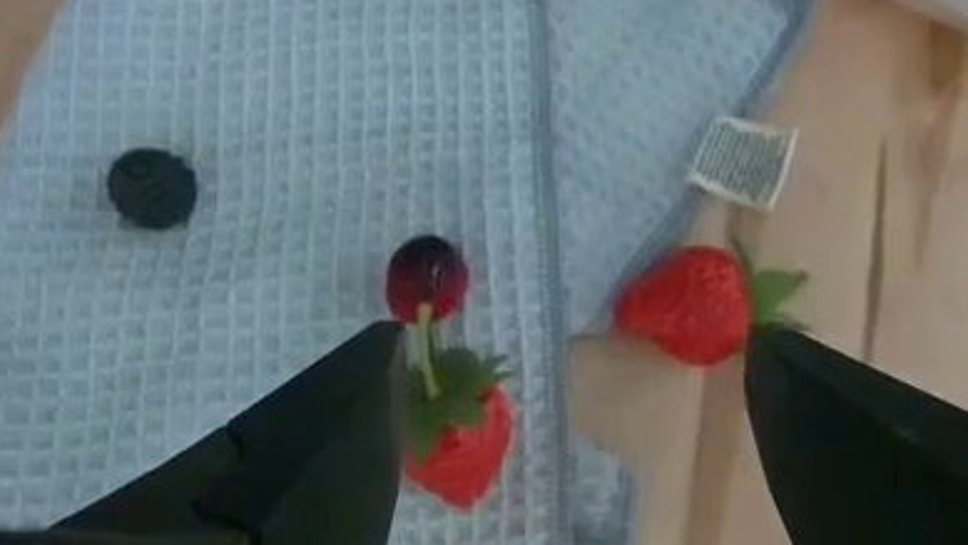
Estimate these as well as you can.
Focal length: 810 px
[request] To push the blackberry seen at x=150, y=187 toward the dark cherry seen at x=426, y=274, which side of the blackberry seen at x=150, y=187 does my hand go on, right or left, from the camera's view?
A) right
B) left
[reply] B
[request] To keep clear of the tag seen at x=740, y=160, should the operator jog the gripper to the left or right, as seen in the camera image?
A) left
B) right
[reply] A
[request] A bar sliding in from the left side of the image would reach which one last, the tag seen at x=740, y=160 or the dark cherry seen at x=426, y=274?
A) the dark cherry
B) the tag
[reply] B
